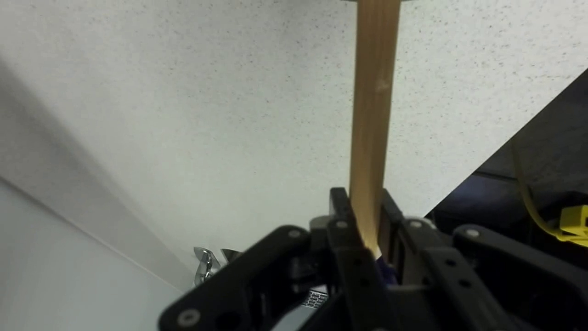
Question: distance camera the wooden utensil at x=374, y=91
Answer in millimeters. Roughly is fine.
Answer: 125 mm.

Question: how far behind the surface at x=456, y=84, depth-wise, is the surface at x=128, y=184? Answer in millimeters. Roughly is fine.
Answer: 378 mm.

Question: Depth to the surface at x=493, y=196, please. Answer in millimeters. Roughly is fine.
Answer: 1725 mm.

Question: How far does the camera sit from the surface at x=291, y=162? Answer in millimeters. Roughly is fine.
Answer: 456 mm.

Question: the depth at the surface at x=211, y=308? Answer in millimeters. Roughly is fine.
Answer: 86 mm.

